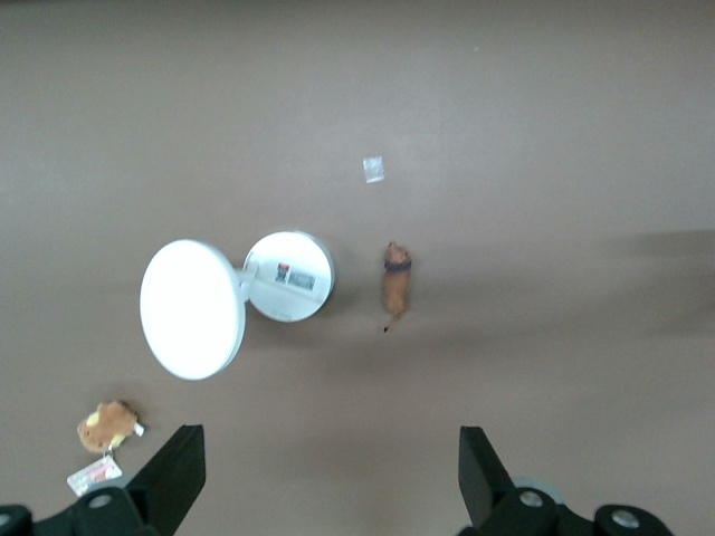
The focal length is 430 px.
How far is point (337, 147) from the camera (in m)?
0.567
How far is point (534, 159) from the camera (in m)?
0.550
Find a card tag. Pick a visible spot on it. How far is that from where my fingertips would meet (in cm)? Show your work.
Where the fingertips would meet: at (333, 436), depth: about 16.4 cm
Card tag: at (105, 469), depth: about 66.5 cm
Ahead = object depth - fingertip depth = 66.5 - 16.4 = 50.1 cm
Right of the fingertips: about -38.5 cm
Down from the fingertips: about 24.3 cm
Distance = sqrt(ahead^2 + right^2 + down^2) = sqrt(50.1^2 + (-38.5)^2 + 24.3^2) = 67.7 cm
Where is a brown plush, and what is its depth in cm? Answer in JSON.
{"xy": [398, 261], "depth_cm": 51.4}
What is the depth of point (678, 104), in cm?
52.8
